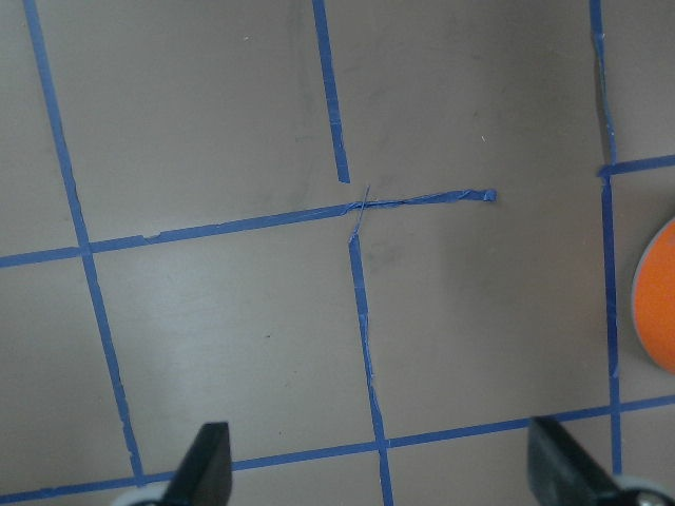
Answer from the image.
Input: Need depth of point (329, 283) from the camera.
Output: 45.3 cm
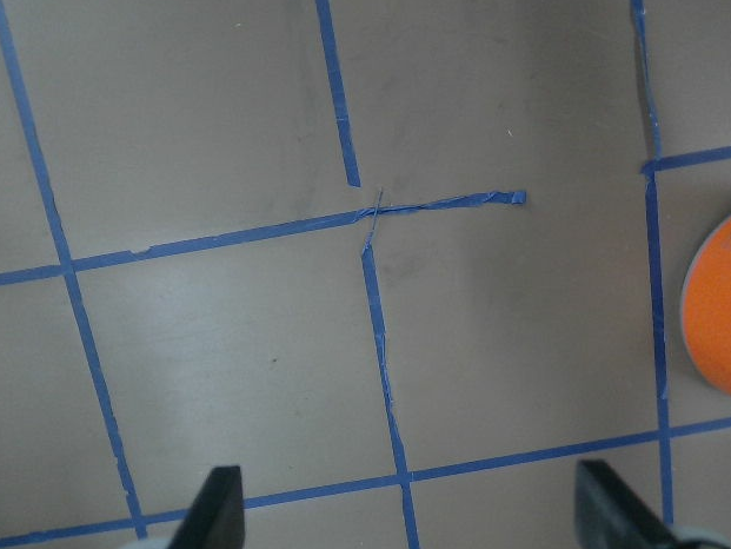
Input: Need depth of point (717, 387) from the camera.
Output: 47.2 cm
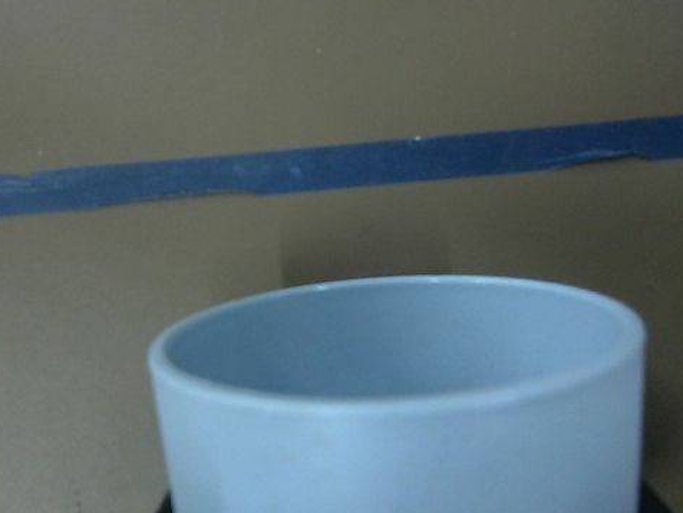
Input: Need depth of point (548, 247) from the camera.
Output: 15.3 cm
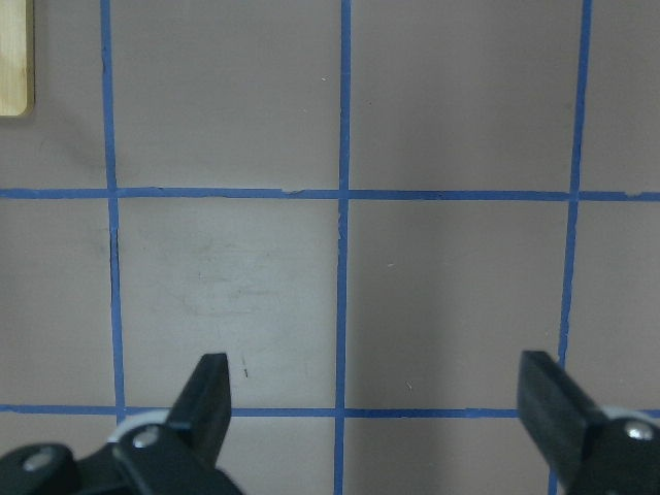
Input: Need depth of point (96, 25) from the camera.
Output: 47.6 cm
